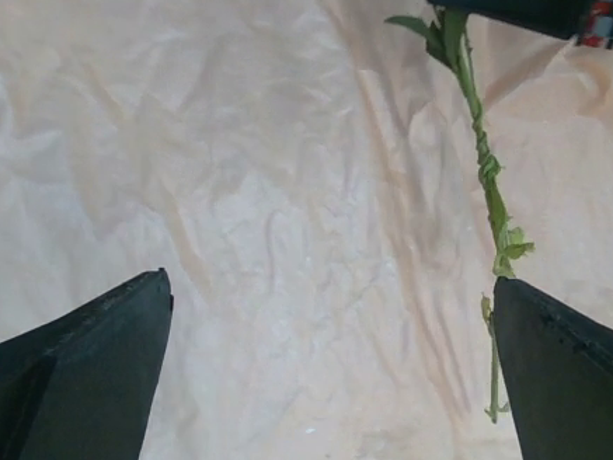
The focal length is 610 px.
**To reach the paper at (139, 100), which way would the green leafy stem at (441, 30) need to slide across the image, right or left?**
left

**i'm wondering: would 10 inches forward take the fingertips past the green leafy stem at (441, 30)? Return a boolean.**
true

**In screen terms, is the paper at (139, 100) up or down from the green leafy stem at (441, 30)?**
down

